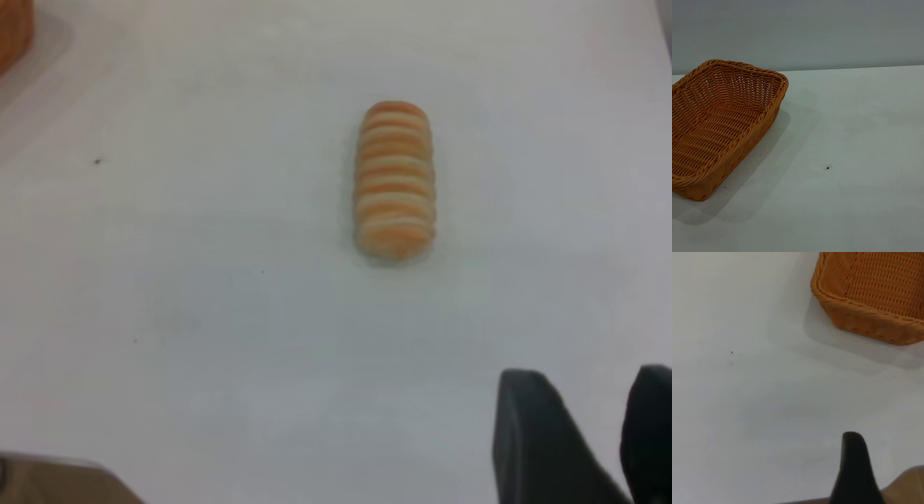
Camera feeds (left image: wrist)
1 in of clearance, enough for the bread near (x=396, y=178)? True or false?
False.
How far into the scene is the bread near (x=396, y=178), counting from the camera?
Maybe 18.9 in.
